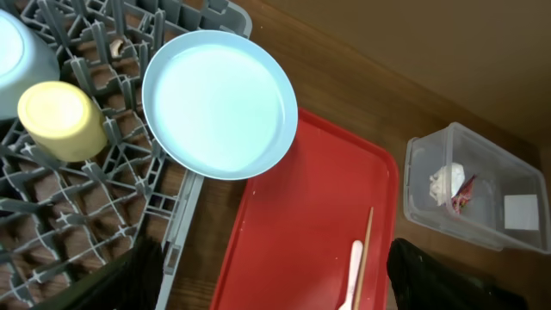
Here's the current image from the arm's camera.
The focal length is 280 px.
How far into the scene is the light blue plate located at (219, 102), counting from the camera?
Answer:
Roughly 34.3 centimetres from the viewpoint.
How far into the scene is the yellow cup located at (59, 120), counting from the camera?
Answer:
Roughly 25.9 centimetres from the viewpoint.
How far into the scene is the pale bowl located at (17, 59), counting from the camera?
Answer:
Roughly 27.1 centimetres from the viewpoint.
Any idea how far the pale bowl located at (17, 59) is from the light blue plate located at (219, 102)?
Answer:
Close to 19.9 centimetres.
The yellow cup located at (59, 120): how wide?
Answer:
6.2 centimetres, roughly.
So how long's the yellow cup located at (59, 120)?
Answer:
It's about 9.5 centimetres long.
